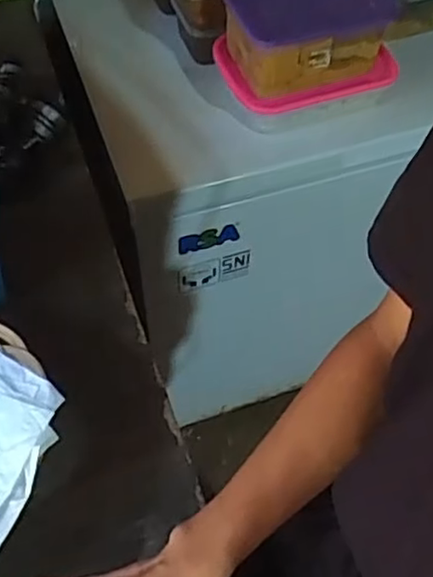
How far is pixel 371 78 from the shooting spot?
92.8cm

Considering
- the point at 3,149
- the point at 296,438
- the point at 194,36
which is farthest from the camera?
the point at 194,36

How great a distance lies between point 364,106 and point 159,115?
0.31 metres

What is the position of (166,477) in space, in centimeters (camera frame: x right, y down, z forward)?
(-4.4, 16.6, 59.2)

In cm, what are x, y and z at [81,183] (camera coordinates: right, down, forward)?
(-16.4, -12.8, 80.6)

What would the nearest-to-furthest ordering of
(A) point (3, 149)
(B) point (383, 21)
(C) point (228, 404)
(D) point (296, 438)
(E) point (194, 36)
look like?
(D) point (296, 438)
(A) point (3, 149)
(B) point (383, 21)
(E) point (194, 36)
(C) point (228, 404)

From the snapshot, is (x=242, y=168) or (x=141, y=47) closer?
(x=242, y=168)

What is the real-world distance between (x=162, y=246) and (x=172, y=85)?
0.25 meters

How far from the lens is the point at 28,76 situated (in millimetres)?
839

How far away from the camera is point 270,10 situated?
83.0cm

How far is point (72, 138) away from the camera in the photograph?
2.672 ft

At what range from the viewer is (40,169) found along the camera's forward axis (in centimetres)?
77.6

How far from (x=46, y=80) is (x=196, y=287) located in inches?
16.10

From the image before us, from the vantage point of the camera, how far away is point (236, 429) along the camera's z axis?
162.4 cm

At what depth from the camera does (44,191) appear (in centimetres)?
78.2

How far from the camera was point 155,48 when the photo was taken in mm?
1035

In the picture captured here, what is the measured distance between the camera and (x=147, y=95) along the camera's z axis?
1.00 meters

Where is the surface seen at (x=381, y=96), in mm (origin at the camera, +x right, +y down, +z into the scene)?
(250, -291, 986)

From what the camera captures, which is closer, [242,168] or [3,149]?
[3,149]

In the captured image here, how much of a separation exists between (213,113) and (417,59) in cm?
34.4

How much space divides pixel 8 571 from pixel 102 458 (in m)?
0.11

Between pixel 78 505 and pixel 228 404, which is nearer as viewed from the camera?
pixel 78 505

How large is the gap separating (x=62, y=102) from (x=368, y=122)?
0.45 m
